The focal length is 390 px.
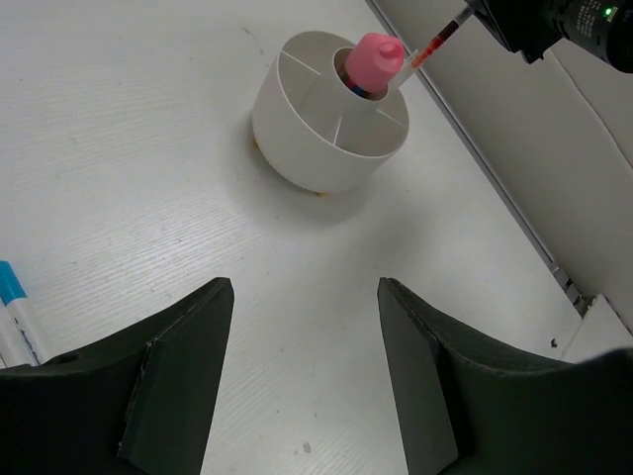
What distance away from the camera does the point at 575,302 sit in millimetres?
624

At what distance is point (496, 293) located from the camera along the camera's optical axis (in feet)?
1.683

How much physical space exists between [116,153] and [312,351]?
0.816ft

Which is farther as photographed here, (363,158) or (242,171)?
(242,171)

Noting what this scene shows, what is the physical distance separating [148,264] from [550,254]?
0.615m

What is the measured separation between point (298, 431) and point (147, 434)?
275 millimetres

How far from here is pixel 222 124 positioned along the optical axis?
15.88 inches

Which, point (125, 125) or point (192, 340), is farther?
point (125, 125)

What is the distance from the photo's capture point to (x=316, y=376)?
35.0 centimetres

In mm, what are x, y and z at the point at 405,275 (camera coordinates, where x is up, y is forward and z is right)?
(-37, 446, 99)

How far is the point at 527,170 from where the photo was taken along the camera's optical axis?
627mm

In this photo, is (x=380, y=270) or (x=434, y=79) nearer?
(x=380, y=270)

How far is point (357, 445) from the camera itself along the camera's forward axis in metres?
0.344

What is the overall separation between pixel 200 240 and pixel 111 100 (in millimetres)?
156

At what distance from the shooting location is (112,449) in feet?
0.223

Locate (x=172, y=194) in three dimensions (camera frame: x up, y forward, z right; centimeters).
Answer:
(4.4, 34.9, -13.3)

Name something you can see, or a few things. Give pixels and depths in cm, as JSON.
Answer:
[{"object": "white table", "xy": [148, 199], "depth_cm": 33.7}]

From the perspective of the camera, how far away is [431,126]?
1.916ft
